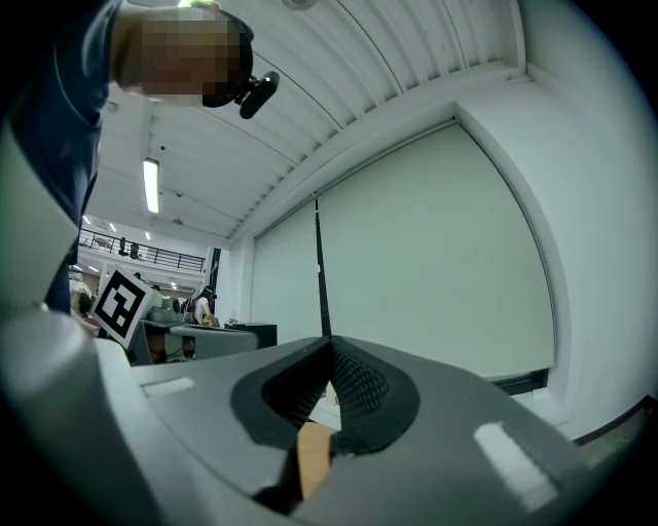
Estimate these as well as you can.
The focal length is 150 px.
Would the spot at [427, 181] be farther from the viewpoint than the spot at [332, 128]?
1. Yes
2. No
2
From the spot at [427, 181], how far is the spot at [268, 191]?
1. 1.04 meters
2. 1.49 meters
3. 2.14 meters
4. 3.06 meters
3
Find the difference in distance from the camera, the spot at [268, 191] versus the spot at [406, 303].
1. 3.58 meters
2. 1.21 meters
3. 2.09 meters
2
quick q: the spot at [325, 317] under 3.1 meters from the cam?
1. Yes
2. No
1
How far does the camera sit from the spot at [365, 221]?
1. 1.34 meters
2. 8.13 meters
3. 2.45 meters
4. 4.46 meters
1
what's the real distance the spot at [340, 155] to the spot at [406, 303]
1. 2.42 meters
2. 0.56 meters
3. 1.49 meters
4. 0.92 meters
3
In this picture, how far from the camera is the spot at [340, 155]?
1. 2.79 meters
2. 11.05 meters
3. 5.55 meters
4. 1.40 meters
4
